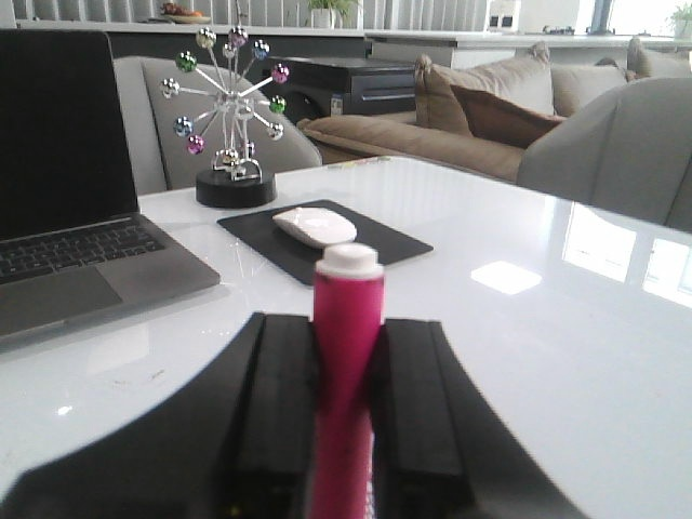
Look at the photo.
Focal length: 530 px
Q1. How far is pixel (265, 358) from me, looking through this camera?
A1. Around 9.9 cm.

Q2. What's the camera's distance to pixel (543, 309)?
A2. Estimated at 45.8 cm.

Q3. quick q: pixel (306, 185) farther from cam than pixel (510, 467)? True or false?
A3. true

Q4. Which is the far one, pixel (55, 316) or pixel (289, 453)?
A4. The more distant is pixel (55, 316).

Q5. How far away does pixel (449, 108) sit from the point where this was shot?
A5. That's 158.8 cm.

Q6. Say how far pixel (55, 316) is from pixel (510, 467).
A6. 41.0 cm or so.

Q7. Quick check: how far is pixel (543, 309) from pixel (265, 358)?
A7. My estimate is 40.6 cm.

